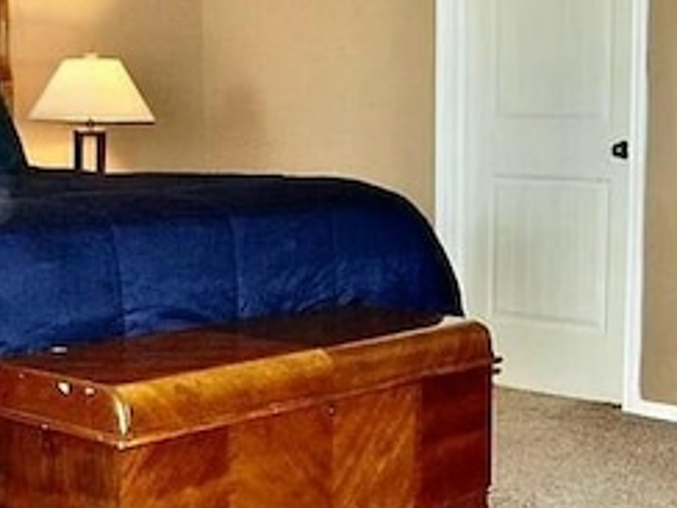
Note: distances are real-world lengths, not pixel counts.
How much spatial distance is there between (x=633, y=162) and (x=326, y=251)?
5.29ft

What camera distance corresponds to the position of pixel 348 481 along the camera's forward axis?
9.35 ft

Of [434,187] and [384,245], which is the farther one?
[434,187]

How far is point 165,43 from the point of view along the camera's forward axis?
5773 mm

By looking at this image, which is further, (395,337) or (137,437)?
(395,337)

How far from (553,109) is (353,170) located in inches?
35.4

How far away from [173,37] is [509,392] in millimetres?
1997

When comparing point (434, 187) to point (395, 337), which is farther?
point (434, 187)

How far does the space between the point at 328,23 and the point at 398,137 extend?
20.8 inches

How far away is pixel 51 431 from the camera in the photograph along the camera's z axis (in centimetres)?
255

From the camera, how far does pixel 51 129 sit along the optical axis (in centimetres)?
538

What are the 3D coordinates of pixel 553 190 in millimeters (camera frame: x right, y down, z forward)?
(727, -215, 4949)

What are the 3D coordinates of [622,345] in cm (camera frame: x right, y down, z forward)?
(93, 30, 476)

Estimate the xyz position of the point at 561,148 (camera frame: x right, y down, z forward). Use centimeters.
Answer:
(75, -35, 491)

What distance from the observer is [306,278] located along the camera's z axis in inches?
131

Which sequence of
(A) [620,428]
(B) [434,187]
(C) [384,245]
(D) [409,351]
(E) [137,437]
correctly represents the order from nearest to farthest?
(E) [137,437], (D) [409,351], (C) [384,245], (A) [620,428], (B) [434,187]

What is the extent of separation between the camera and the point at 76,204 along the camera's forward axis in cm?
315

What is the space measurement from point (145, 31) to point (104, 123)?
0.63m

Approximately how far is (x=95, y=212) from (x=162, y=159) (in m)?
2.71

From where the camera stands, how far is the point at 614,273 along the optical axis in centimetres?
480

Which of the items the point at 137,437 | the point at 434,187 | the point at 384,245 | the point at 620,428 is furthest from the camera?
the point at 434,187

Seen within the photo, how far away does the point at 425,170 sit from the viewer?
17.3ft

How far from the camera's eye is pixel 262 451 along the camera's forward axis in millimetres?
2670
